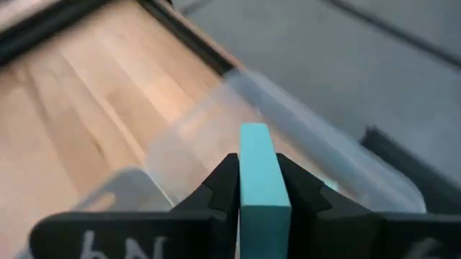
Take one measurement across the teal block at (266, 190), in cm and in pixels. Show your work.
Actual size ~ 1.4 cm
Endpoints: (239, 191), (286, 190)
Size in the image = sqrt((286 - 239)**2 + (191 - 190)**2) = 47 px
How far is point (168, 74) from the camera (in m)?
0.351
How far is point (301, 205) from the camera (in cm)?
6.5
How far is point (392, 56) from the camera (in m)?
1.318
